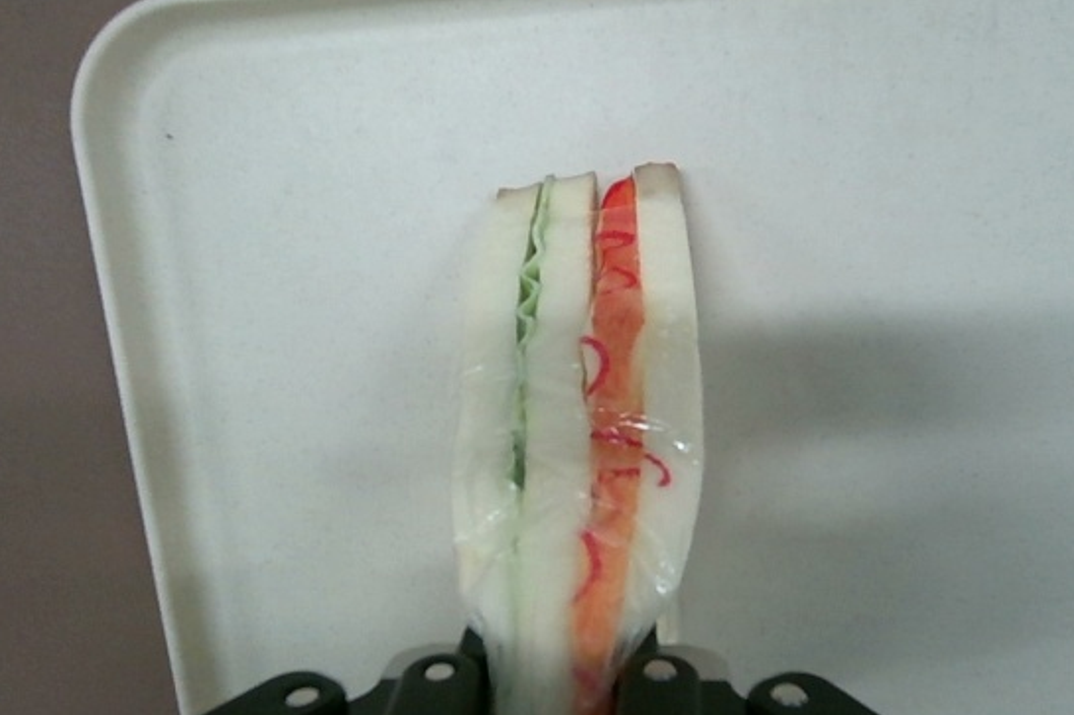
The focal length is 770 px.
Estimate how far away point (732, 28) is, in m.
0.192
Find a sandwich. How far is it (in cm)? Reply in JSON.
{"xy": [580, 455], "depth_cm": 14.1}
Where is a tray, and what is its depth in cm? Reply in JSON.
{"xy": [982, 278], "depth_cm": 19.9}
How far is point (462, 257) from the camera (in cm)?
20.3
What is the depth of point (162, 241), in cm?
20.5
